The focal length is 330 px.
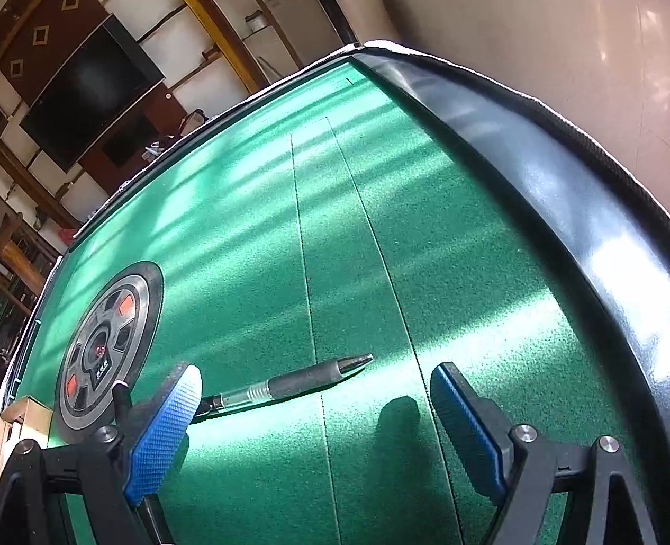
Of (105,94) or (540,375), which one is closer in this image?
(540,375)

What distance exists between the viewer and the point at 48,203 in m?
2.07

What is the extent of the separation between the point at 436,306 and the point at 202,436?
14.9 centimetres

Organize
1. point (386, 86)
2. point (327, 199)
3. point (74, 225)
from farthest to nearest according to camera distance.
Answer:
point (74, 225), point (386, 86), point (327, 199)

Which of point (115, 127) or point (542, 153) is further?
point (115, 127)

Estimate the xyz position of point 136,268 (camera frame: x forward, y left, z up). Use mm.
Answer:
(340, 239, 5)

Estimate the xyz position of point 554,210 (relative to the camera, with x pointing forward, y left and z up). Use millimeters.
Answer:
(140, -116, 33)

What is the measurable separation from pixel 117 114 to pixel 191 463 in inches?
101.72

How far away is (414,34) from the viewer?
4.868ft

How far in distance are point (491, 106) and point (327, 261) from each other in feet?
0.60

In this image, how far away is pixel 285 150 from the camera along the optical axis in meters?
0.34

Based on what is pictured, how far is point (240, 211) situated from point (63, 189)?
10.089ft

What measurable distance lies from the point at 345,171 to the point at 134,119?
2.53m

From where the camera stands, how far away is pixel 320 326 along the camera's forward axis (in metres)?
0.18

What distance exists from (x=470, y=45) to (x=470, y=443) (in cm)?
153.9

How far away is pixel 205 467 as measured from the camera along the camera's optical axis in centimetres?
14.8

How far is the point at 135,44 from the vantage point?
146.6cm

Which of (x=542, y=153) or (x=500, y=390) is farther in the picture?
(x=542, y=153)

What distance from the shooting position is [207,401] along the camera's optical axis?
0.533 feet

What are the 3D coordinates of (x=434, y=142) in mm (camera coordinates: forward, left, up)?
(232, -79, 101)

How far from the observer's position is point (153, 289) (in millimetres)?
286

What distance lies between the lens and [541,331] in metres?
0.12

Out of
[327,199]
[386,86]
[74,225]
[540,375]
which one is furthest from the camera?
[74,225]
